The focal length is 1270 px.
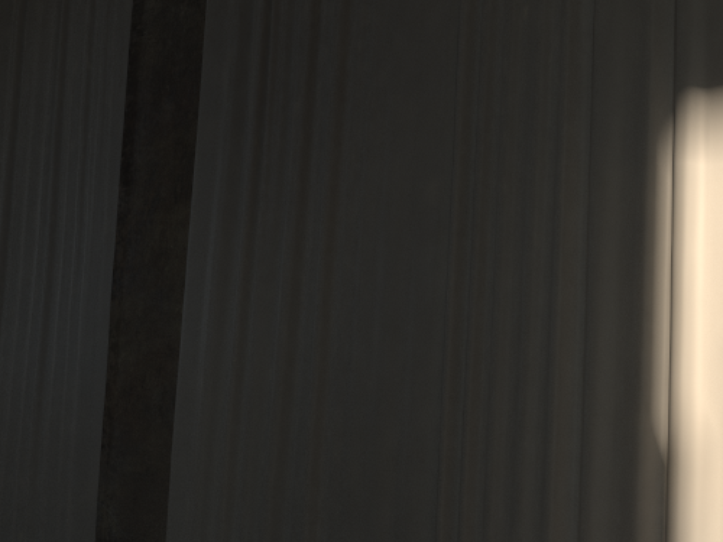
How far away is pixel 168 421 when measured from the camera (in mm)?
10245

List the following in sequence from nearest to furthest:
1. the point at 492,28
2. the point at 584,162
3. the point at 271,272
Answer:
the point at 584,162 → the point at 492,28 → the point at 271,272

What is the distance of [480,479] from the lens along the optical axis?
814 cm

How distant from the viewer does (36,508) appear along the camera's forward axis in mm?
10848

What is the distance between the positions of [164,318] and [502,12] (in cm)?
372

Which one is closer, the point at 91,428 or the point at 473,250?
the point at 473,250

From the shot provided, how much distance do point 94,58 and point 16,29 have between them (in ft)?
4.23

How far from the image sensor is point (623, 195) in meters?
7.96

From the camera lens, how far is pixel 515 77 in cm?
864

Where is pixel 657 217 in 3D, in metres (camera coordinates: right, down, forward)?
(1.74, -0.30, 7.79)

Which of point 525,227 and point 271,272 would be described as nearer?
point 525,227

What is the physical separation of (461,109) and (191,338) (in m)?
2.86

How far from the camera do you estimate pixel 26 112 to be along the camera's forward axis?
1212cm

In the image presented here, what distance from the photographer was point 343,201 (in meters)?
9.37

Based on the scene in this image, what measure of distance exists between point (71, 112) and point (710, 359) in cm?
655

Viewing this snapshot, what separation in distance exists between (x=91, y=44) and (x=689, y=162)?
239 inches

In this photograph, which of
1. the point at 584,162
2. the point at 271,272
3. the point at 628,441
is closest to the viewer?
the point at 628,441

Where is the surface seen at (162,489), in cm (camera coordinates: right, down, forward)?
(-161, 177, 1012)

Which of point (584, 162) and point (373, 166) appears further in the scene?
point (373, 166)

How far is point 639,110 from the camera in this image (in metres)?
7.99

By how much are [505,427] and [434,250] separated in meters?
1.36

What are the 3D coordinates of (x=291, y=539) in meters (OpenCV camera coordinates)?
(-0.50, 1.93, 8.97)

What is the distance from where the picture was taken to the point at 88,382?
35.2ft
